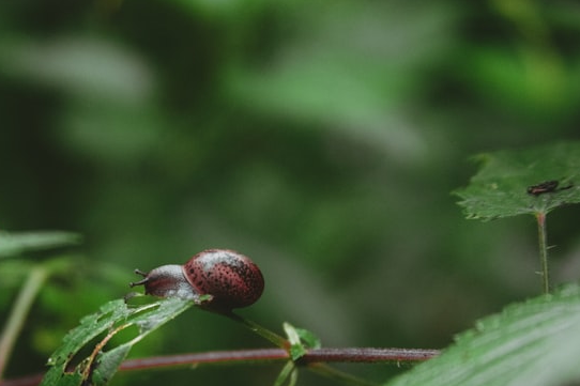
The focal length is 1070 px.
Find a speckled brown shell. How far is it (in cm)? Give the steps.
Location: (225, 278)
Edge pixels: (186, 262), (261, 293)
Size in the image = √((261 - 186)² + (293 - 262)²) = 81 px
Physical size ≈ 1.7 cm
Depth = focal length × physical size / size in the image = 1070 × 1.7 / 81 = 22.5 cm
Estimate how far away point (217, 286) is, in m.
0.218
